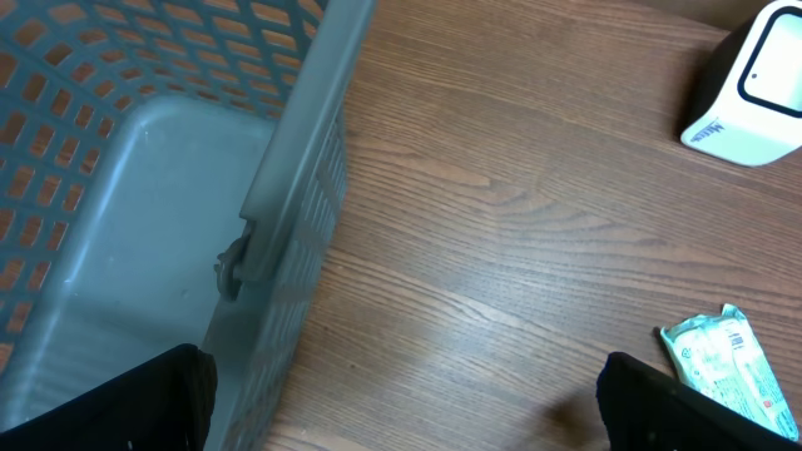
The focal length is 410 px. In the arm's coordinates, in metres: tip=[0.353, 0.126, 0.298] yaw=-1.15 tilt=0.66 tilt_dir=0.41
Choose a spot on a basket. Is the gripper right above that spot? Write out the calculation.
Basket: pixel (127, 188)
Where the gripper would land: (397, 324)
Offset right in the image ≈ -0.263 m
Offset up in the image ≈ 0.124 m
Image right, in the arm's axes = (cos(yaw), sin(yaw)) = (cos(-1.15), sin(-1.15)) = (0.408, -0.913)
Image up, in the arm's axes = (-sin(yaw), cos(yaw)) = (0.913, 0.408)
Move = offset right × image right + offset up × image up = -0.263 × (0.408, -0.913) + 0.124 × (0.913, 0.408) = (0.006, 0.291) m
Goal = tip + move = (0.353, 0.126) + (0.006, 0.291) = (0.359, 0.417) m
Distance to move = √(0.006² + 0.291²) = 0.291 m
Lined up (within 0.02 m)? 0.291 ≥ 0.02, so no
